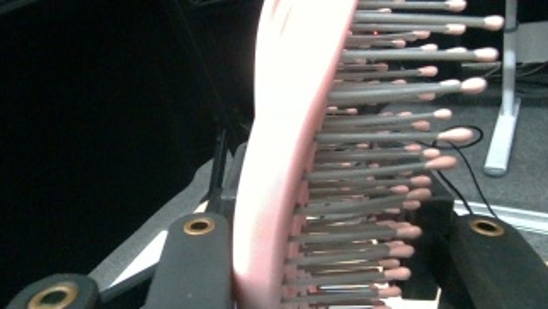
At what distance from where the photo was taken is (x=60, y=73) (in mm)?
1039

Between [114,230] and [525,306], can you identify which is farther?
[114,230]

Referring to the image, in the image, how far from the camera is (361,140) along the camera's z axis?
7.0cm

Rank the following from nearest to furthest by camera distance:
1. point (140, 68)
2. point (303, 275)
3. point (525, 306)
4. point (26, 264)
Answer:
point (525, 306), point (303, 275), point (26, 264), point (140, 68)

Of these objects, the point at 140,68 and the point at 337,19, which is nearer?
the point at 337,19

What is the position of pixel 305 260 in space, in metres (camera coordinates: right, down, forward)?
(0.006, 0.020, 0.071)

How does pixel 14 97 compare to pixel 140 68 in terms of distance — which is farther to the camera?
pixel 140 68

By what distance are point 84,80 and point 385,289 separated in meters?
1.204

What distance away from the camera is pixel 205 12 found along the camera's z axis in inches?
50.78

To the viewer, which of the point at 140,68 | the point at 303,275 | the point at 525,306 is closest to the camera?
the point at 525,306

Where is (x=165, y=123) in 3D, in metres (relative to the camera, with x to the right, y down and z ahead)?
(-0.401, -0.118, 1.387)

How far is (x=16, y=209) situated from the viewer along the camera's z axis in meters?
0.997

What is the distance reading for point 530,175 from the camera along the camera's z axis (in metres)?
1.194

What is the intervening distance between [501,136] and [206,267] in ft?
5.034

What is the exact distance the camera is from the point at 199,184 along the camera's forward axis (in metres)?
1.548

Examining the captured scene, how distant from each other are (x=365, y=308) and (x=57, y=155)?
1181 mm

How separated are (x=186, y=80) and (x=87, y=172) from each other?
19.72 inches

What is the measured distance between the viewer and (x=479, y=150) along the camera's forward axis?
4.497 ft

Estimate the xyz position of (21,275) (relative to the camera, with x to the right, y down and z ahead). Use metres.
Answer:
(-0.694, 0.334, 1.033)

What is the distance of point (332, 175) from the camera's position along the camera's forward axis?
6.9 centimetres

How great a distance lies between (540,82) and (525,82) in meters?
0.058

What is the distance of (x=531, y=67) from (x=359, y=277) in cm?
196.0

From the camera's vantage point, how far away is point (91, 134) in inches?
45.05
